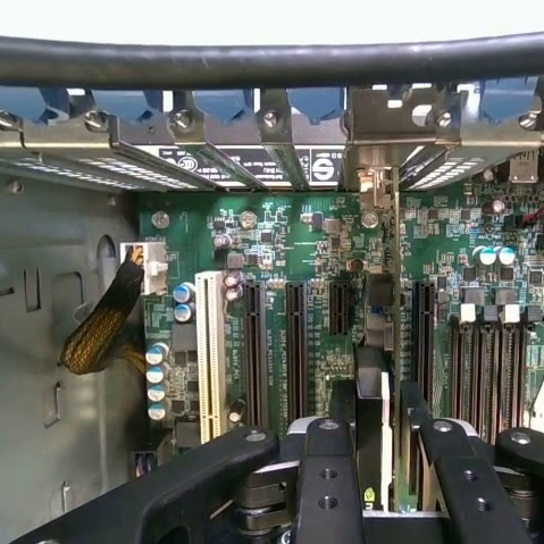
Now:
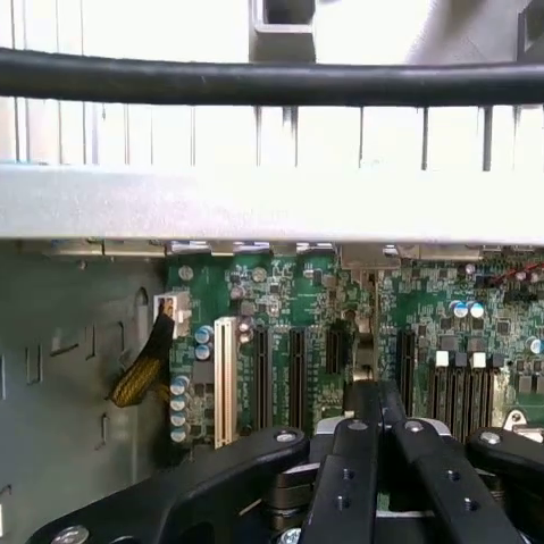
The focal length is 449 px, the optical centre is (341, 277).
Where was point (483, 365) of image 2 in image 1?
[516, 319]
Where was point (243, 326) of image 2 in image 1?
[230, 280]
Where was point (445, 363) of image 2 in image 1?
[472, 319]
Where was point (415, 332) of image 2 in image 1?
[433, 284]
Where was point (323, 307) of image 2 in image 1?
[324, 257]
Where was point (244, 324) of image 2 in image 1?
[231, 278]
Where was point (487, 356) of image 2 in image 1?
[521, 308]
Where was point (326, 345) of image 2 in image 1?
[329, 302]
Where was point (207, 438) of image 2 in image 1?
[191, 416]
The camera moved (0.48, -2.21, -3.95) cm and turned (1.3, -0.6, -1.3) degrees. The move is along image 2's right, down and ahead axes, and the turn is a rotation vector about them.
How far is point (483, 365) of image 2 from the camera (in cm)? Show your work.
In image 1: (516, 319)
Lens distortion: small
Without the rotation = (516, 319) rotated by (-1.3, 0.6, 1.3) degrees = (521, 334)
Shift in x = 521 - 483 = 38 px
Pixels from centre = 521 - 341 = 180 px
Depth = (focal length * move right - pixels from centre * move ahead) / shift = (449 * 0.48 - 180 * (-3.95)) / 38 = (215.52 - (-711)) / 38 = 926.52 / 38 = 24.4 cm
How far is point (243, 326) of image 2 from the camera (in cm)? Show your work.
In image 1: (230, 280)
Lens distortion: small
Without the rotation = (230, 280) rotated by (-1.3, 0.6, 1.3) degrees = (235, 288)
Shift in y = 288 - 326 = -38 px
Pixels from centre = 288 - 277 = 11 px
Depth = (focal length * move down - pixels from centre * move ahead) / shift = (449 * (-2.21) - 11 * (-3.95)) / (-38) = (-992.29 - (-43.45)) / (-38) = -948.84 / (-38) = 25.0 cm
